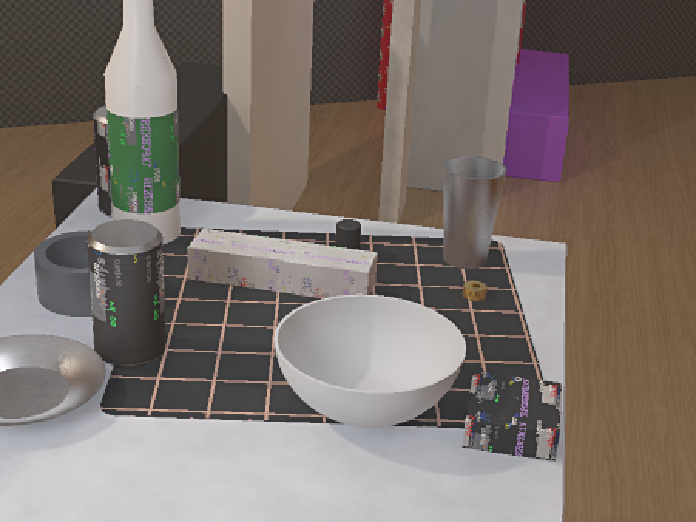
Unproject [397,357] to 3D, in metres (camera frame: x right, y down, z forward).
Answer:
(0.045, 0.089, 1.030)

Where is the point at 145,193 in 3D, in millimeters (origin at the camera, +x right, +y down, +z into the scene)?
(-220, -73, 1220)

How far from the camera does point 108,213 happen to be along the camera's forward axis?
130.8 centimetres

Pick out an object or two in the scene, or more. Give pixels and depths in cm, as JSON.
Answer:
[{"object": "bottle", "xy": [142, 115], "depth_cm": 118.0}, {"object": "cylinder", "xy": [348, 233], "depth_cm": 122.7}, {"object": "plate", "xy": [17, 380], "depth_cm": 98.9}, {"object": "cup", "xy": [469, 209], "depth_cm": 119.8}]

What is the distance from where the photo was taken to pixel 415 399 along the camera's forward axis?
90.5 cm

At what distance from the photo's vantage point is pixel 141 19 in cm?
115.7

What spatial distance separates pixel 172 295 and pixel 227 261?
0.067m

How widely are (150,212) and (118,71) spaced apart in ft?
0.517

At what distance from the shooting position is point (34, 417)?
92.7 centimetres

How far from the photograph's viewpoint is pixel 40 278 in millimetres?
1105

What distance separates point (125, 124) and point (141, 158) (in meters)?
0.040

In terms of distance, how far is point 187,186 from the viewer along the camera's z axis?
232.9cm

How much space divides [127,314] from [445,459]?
1.013 feet

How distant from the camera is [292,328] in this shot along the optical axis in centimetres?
100.0

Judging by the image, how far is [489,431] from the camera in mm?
925
